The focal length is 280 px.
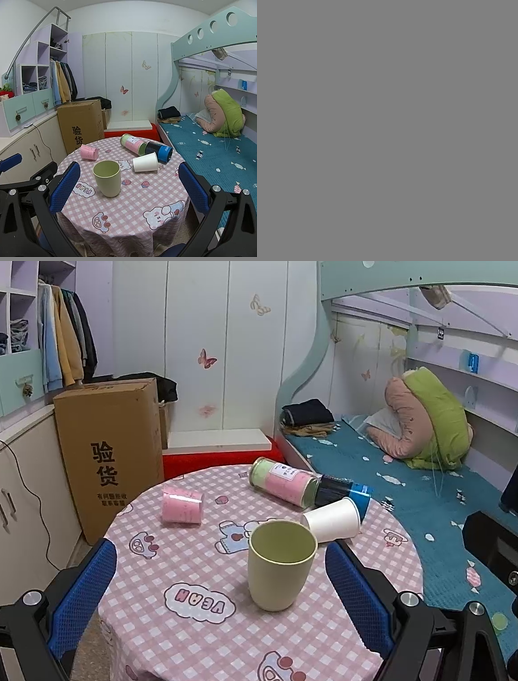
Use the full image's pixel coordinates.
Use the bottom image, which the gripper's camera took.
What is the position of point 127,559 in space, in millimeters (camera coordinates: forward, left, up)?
(380, 202, -142)

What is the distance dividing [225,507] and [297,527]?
23.3 centimetres

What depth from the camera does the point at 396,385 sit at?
158.5 cm

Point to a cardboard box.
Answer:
(109,455)

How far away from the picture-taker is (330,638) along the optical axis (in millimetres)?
292

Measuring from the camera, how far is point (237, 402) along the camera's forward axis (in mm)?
1857

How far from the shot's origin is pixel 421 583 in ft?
1.20

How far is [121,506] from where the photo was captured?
120.5 cm

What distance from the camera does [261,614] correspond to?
1.059ft

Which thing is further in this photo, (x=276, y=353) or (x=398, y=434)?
(x=276, y=353)

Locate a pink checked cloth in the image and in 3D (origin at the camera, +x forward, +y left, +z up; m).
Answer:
[203,643], at (0.276, 0.059, -0.205)

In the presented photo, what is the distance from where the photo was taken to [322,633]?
29.8 centimetres

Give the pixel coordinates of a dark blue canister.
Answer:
[343,493]

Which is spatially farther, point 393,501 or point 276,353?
point 276,353

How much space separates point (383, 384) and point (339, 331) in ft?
1.95

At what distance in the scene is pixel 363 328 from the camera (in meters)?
1.78

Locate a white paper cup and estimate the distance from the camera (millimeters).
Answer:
(333, 520), 434 millimeters

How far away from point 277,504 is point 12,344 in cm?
121.6

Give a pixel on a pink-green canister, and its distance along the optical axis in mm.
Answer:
(283, 482), 539 mm

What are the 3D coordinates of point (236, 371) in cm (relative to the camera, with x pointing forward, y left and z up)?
(175.6, 14.0, 66.4)

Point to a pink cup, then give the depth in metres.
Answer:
(181, 505), 0.450 metres

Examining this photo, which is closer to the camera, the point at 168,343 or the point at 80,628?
the point at 80,628

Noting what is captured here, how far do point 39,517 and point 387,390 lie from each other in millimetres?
2062
